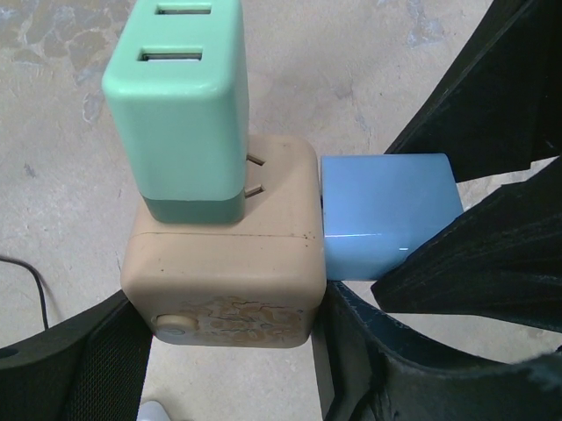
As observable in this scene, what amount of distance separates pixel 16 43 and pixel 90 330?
0.845 ft

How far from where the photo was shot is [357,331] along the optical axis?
90mm

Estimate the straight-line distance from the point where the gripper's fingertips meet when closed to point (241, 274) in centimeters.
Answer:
5.4

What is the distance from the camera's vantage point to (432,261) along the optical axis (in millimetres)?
102

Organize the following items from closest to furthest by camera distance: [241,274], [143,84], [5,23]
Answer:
1. [143,84]
2. [241,274]
3. [5,23]

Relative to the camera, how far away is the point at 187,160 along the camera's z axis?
80mm

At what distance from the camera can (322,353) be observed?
4.97 inches

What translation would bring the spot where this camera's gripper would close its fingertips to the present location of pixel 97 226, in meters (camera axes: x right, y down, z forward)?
(-0.112, -0.014, 0.108)

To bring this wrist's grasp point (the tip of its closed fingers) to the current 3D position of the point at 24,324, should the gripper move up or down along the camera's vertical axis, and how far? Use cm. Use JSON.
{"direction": "down", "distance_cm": 5.4}

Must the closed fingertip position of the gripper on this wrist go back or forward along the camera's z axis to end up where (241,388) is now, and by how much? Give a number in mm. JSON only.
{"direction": "forward", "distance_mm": 121}

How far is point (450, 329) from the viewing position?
11.36 inches

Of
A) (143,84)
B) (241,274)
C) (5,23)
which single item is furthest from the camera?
(5,23)

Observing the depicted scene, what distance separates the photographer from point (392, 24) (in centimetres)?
28.2

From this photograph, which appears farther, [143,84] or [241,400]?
[241,400]

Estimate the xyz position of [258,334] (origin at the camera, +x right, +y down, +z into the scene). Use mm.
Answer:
(-7, 38, 115)

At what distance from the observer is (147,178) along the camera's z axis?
84mm

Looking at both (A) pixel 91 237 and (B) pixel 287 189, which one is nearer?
(B) pixel 287 189

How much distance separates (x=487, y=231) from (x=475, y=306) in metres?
0.036

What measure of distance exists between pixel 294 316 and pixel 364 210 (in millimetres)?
38

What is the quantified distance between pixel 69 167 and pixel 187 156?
0.706 ft

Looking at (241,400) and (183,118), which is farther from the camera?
(241,400)

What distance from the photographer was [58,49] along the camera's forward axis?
25.1cm

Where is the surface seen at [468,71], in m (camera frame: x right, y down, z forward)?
(0.053, -0.040, 0.110)

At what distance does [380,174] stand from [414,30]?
21.2cm

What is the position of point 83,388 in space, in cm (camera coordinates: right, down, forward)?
(-4.0, 3.7, 7.4)

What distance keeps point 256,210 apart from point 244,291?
23 millimetres

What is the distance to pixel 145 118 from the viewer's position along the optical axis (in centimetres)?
7.1
